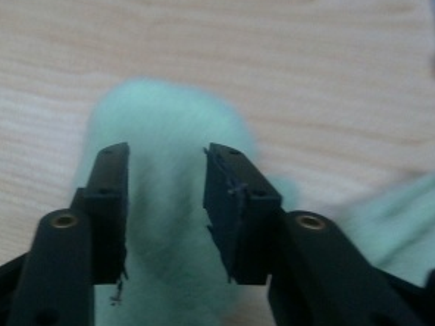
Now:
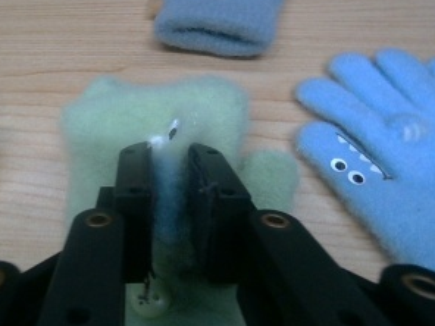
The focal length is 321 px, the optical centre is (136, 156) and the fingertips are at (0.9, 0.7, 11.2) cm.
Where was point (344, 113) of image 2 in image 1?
out of view
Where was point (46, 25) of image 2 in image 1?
[305, 63]
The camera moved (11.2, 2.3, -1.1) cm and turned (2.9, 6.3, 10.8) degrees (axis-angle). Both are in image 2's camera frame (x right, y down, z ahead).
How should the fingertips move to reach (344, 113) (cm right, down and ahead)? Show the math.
Match in image 1: out of view, so can't triangulate
Estimated depth ≈ 12.6 cm
Right of the camera = (x - centre x) · depth / focal length = (344 - 136) · 12.6 / 321 = 8.2 cm
Down from the camera = (y - centre y) · depth / focal length = (113 - 156) · 12.6 / 321 = -1.7 cm
From the fingertips = (right, down, depth) - fingertips = (8.2, -1.7, 12.6) - (0.9, 0.7, 11.2) = (7.3, -2.4, 1.4) cm
If I closed now, would that point be between the fingertips? no
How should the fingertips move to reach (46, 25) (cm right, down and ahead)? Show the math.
Match in image 1: (305, 63)
Lens distortion: small
With the camera's turn undone = (305, 63) rotated by (-2.9, -6.3, -10.8) degrees = (243, 59)
Shift in x = 243 - 46 = 197 px
Pixels from centre = 243 - 136 = 107 px
Depth = (focal length · move right - pixels from centre · move ahead) / shift = (321 · 11.2 - 107 · (-1.1)) / 197 = (3595.2 - (-117.7)) / 197 = 3712.9 / 197 = 18.8 cm
Right of the camera = (x - centre x) · depth / focal length = (46 - 136) · 18.8 / 321 = -5.3 cm
Down from the camera = (y - centre y) · depth / focal length = (25 - 156) · 18.8 / 321 = -7.7 cm
From the fingertips = (right, down, depth) - fingertips = (-5.3, -7.7, 18.8) - (0.9, 0.7, 11.2) = (-6.2, -8.4, 7.6) cm
If I closed now, would that point be between the fingertips? no
